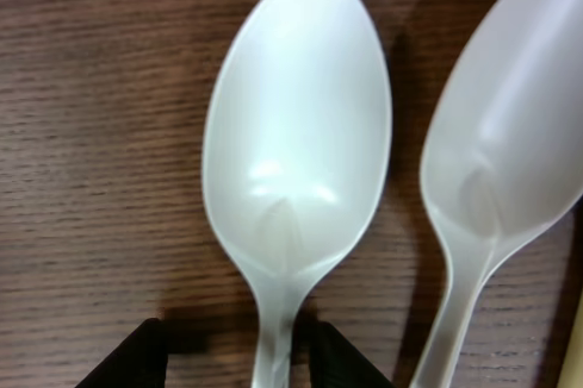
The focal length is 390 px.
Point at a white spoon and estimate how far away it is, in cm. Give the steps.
Pixel: (297, 132)
Opposite edges: (204, 197), (378, 197)
Apparent size = 378 - 204 = 174 px
True size ~ 3.6 cm
Depth = focal length * true size / apparent size = 390 * 3.6 / 174 = 8.1 cm
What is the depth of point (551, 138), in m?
0.076
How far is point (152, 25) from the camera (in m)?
0.085
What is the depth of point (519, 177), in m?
0.078
